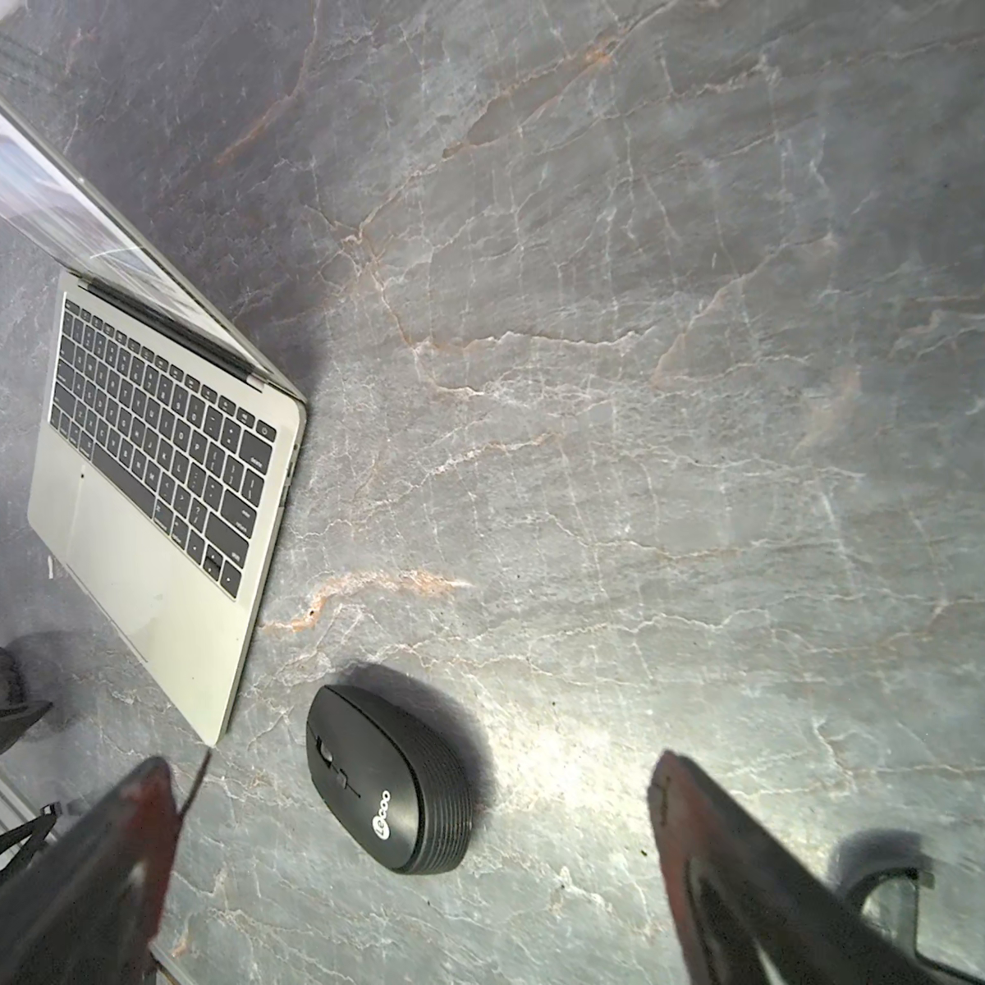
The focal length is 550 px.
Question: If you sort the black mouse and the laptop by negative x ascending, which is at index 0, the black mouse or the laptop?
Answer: the black mouse

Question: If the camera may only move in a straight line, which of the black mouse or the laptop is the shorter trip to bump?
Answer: the black mouse

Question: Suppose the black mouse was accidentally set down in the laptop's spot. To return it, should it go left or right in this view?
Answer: right

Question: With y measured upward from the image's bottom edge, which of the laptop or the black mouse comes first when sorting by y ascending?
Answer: the black mouse

